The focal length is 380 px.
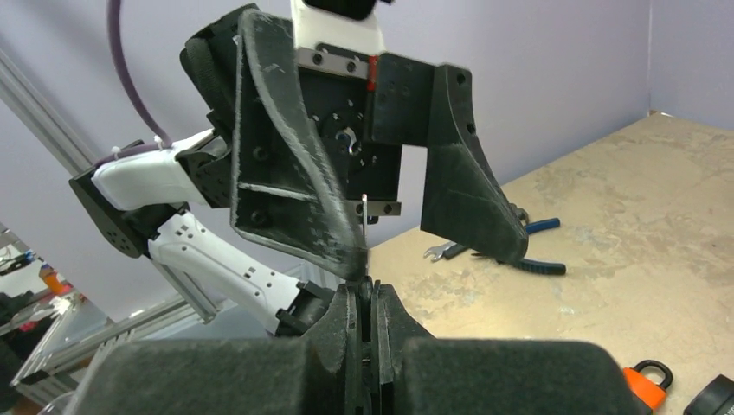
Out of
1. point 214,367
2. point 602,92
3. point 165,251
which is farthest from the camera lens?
point 602,92

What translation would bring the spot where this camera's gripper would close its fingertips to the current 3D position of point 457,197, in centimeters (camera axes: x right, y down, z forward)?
(4.7, -3.4, 5.4)

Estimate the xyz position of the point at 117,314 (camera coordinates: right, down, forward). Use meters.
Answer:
(-0.560, 0.222, 0.812)

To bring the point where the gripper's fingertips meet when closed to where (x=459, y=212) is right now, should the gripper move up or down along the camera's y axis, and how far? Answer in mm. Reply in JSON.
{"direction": "up", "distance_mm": 26}

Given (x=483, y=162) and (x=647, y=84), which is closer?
(x=483, y=162)

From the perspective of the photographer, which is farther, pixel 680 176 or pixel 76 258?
pixel 76 258

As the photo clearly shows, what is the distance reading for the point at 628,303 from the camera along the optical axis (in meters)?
0.472

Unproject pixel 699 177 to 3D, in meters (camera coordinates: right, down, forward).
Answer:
(0.521, -0.056, 0.594)

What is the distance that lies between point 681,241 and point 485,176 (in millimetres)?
497

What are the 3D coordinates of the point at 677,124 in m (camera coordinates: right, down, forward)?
(0.591, -0.173, 0.724)

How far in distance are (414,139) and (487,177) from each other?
0.056 m

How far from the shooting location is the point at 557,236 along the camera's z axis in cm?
60.8

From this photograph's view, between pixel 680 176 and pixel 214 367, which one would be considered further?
pixel 680 176

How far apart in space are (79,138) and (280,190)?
63.0 cm

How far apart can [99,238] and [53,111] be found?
0.253 m

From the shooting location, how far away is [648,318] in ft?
1.470

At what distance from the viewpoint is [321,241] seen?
0.140m

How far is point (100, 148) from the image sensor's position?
0.616 metres

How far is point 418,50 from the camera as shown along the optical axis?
0.649 metres

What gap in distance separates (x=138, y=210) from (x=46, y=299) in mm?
1103

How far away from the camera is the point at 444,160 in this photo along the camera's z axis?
0.210 m

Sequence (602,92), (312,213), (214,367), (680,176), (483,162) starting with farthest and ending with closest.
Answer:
(602,92), (680,176), (483,162), (312,213), (214,367)

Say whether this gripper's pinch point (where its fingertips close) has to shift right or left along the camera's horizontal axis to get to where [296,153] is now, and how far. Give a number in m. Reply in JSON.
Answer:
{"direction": "left", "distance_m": 0.028}

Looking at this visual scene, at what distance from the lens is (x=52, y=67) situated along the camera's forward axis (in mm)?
551

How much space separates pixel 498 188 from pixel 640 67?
80.4 centimetres

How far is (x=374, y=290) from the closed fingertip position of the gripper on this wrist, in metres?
0.027

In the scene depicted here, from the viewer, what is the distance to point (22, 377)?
2.907ft
